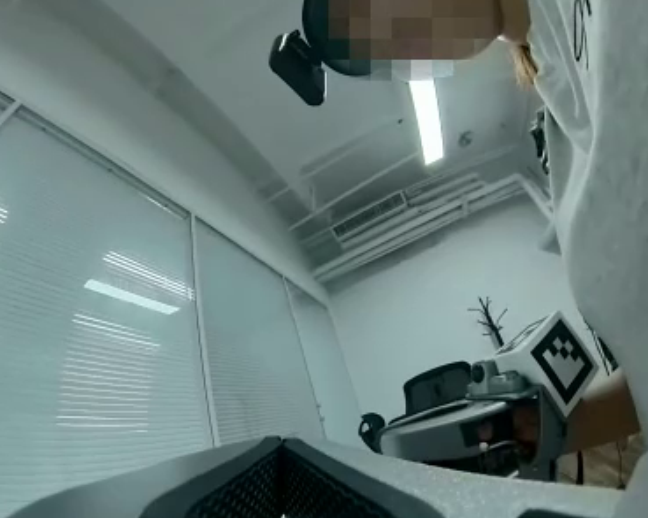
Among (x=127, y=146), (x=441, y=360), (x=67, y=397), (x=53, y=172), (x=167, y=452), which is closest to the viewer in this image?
(x=67, y=397)

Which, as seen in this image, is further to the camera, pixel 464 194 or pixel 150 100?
pixel 464 194

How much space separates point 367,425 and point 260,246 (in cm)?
168.7

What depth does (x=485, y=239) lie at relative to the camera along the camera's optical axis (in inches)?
125.13

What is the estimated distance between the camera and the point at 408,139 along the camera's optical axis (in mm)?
2896

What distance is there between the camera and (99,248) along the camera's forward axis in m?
0.821

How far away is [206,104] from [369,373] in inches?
126.28

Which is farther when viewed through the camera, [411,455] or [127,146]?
[127,146]

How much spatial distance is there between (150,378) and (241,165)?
2.387 m

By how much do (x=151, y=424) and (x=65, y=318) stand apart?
0.456 meters

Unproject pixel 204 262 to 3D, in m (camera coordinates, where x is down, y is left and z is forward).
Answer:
(0.006, 0.677, 1.423)

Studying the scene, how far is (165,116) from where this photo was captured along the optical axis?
180.7 cm

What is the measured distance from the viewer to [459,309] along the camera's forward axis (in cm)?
290.8

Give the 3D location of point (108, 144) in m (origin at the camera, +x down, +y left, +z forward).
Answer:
(-0.644, 1.075, 1.086)

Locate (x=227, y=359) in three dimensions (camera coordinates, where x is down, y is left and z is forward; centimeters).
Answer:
(48.9, 47.4, 118.3)

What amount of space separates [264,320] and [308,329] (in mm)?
742

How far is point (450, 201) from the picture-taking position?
3133 mm

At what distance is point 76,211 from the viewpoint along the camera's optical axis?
78.8cm

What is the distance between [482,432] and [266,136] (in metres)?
2.671

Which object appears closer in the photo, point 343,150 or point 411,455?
point 411,455

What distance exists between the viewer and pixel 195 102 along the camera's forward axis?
6.642 ft

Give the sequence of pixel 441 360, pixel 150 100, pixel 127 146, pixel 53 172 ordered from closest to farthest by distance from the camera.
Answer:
1. pixel 53 172
2. pixel 127 146
3. pixel 150 100
4. pixel 441 360

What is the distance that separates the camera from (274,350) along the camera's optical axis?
164.6 cm
